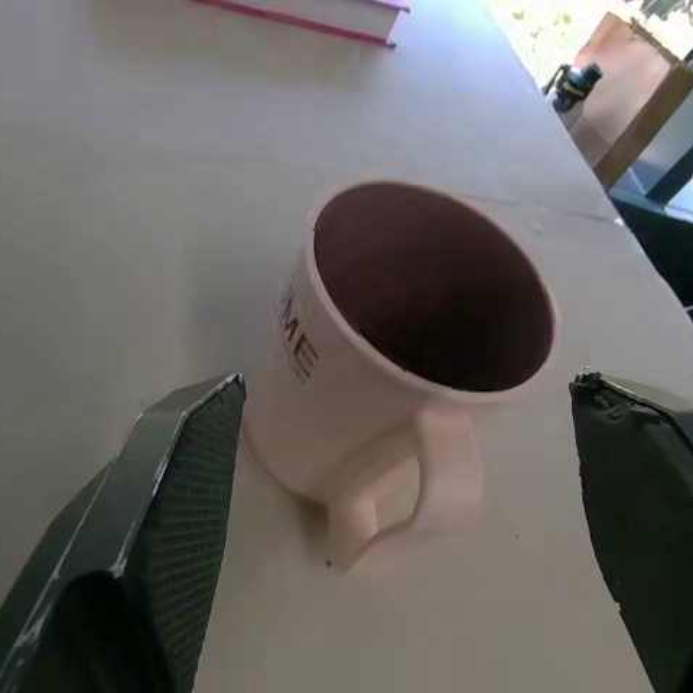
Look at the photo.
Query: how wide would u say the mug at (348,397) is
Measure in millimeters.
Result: 66 mm.
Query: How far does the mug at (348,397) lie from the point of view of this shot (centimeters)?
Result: 15.8 cm.
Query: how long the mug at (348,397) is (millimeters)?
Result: 125 mm.
